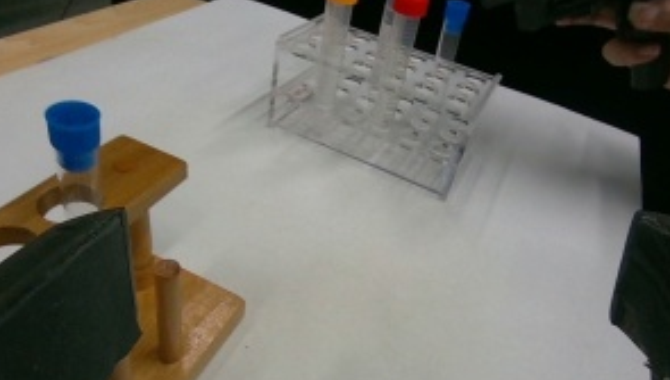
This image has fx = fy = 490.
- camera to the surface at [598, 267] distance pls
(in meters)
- Looks like 0.334 meters.
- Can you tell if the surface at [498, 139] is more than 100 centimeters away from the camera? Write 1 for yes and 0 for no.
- 0
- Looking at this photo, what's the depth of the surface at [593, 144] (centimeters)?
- Approximately 47.9 centimeters.
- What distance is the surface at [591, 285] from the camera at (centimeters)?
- That's 31.9 centimeters.
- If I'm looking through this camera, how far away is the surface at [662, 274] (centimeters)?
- The camera is 7.5 centimeters from the surface at [662, 274].
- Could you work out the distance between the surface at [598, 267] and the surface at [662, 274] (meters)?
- 0.292 meters
